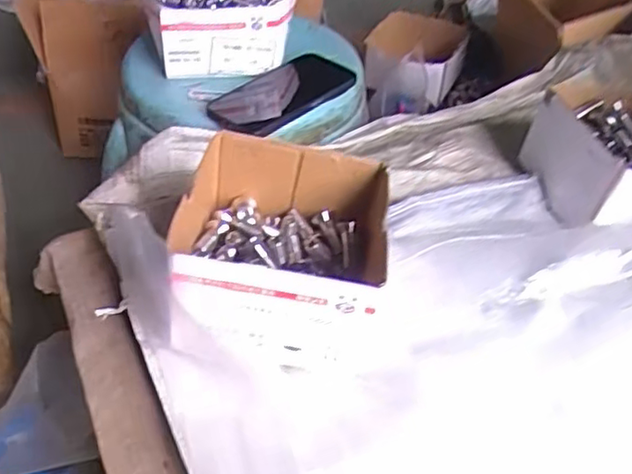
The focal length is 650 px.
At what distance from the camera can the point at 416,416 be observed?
0.388m

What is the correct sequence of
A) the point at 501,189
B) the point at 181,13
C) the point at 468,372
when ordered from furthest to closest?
the point at 181,13 > the point at 501,189 > the point at 468,372

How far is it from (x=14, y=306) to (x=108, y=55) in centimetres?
41.5

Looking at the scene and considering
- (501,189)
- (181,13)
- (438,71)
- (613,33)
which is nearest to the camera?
(501,189)

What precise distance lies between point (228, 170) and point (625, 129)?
13.27 inches

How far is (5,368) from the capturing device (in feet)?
2.545

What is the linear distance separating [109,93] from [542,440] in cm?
85.6

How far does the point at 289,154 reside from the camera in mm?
482

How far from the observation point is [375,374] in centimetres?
39.8

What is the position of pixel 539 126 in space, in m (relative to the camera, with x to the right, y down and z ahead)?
(0.203, -0.101, 0.601)

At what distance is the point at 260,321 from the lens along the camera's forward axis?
402mm

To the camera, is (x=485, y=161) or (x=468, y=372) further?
(x=485, y=161)

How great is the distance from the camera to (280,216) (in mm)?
510

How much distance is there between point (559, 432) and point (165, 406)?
0.800 feet

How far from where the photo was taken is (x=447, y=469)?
14.94 inches

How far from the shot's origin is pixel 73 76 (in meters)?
1.075

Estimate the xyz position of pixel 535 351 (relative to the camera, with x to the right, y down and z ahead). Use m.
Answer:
(0.143, 0.075, 0.432)

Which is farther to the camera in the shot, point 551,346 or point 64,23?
point 64,23

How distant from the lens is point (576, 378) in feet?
1.388

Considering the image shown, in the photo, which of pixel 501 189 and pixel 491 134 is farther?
pixel 491 134

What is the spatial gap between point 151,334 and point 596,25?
26.29 inches

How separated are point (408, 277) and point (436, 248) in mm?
36

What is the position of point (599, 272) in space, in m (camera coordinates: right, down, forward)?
(0.192, 0.024, 0.449)
